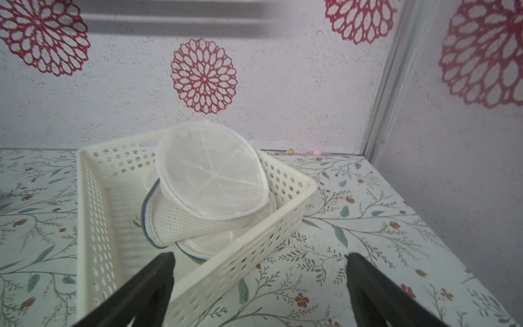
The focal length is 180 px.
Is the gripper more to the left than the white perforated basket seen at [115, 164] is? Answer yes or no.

no

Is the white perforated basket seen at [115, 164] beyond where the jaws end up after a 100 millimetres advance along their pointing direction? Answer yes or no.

yes

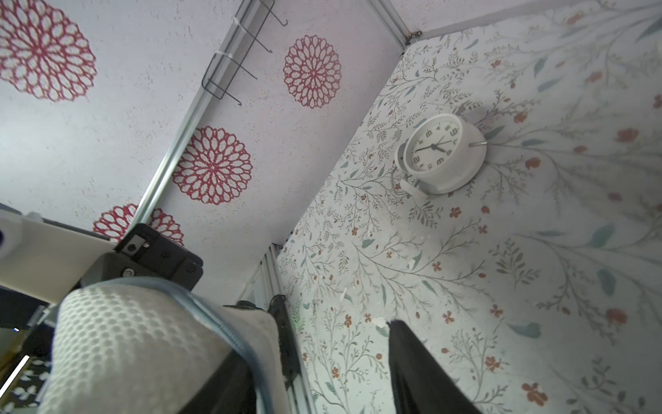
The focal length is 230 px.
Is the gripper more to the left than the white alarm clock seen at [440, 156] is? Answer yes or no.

yes

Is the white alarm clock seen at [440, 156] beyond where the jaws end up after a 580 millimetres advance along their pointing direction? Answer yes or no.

no

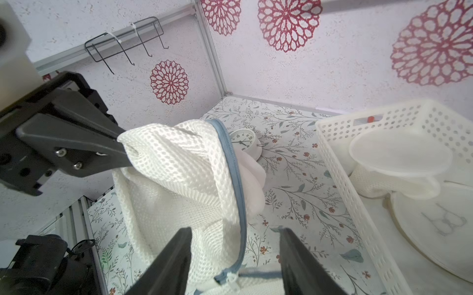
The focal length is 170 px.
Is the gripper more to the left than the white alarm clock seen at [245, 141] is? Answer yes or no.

yes

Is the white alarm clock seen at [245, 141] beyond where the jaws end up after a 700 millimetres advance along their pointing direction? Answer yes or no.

no

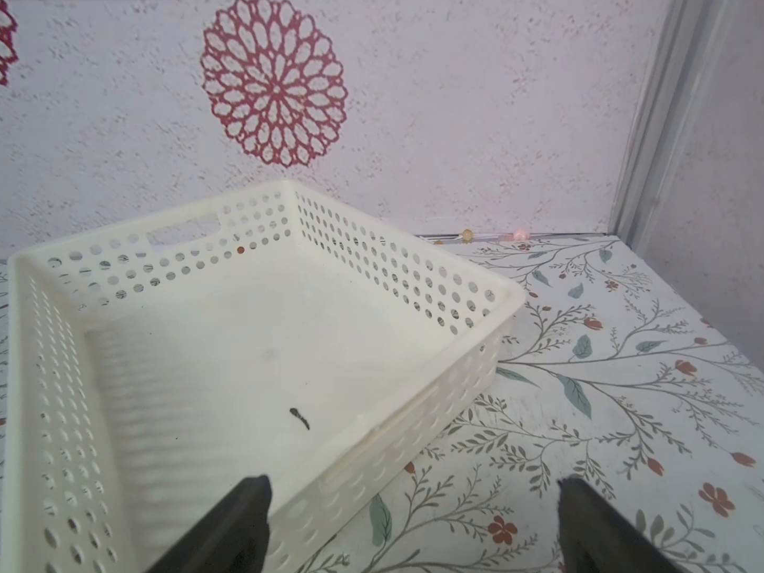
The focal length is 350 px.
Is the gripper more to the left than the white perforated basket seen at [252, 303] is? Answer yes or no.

no

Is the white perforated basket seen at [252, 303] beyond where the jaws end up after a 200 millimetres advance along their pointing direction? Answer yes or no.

yes

